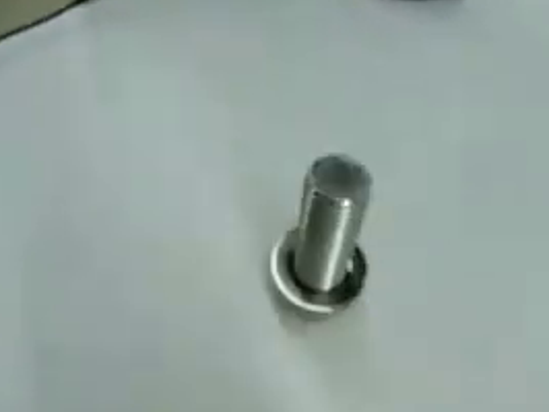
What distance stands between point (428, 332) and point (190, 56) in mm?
217

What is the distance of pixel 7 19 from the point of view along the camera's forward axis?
6.549 ft

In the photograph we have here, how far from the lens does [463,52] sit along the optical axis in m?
0.29

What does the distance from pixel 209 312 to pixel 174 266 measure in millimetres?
26

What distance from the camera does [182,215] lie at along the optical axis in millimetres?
192

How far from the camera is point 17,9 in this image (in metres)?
2.07

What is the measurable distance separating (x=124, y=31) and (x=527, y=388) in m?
0.33

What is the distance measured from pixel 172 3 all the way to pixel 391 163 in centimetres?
22.8

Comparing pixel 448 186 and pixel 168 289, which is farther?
pixel 448 186

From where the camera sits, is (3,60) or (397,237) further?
(3,60)

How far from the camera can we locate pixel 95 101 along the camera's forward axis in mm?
244

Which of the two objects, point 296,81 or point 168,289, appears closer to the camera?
point 168,289

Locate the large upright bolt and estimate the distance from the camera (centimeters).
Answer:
[325, 227], 12.2 centimeters

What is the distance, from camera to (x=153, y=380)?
14.5cm

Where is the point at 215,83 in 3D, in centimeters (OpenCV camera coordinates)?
(-3.3, -7.4, 25.3)

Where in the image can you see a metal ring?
(323, 289)

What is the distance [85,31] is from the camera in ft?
0.98

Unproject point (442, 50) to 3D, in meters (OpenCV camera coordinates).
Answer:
(0.125, -0.115, 0.292)

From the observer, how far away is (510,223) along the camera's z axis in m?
0.20
